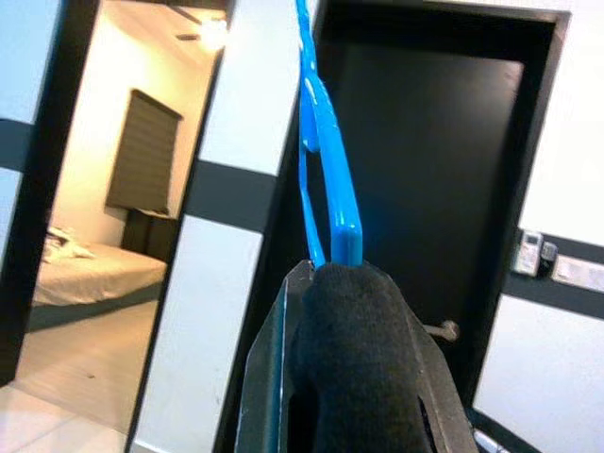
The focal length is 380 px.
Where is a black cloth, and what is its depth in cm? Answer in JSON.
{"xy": [351, 359], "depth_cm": 6.2}
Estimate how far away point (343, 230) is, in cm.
7.9
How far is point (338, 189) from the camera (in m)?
0.083
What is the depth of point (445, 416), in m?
0.068
